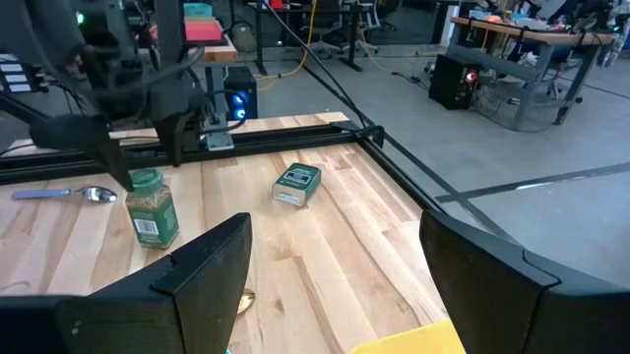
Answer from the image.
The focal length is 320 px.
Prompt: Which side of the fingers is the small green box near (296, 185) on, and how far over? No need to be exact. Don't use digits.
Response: Left: thirty-nine millimetres.

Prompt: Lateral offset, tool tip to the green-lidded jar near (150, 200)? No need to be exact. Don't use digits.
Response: Left: two hundred fourteen millimetres.

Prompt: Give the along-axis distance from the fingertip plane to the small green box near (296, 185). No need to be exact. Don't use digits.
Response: Three hundred ninety-eight millimetres.

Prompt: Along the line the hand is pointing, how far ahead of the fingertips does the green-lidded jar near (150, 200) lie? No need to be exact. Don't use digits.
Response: Two hundred sixty-four millimetres.

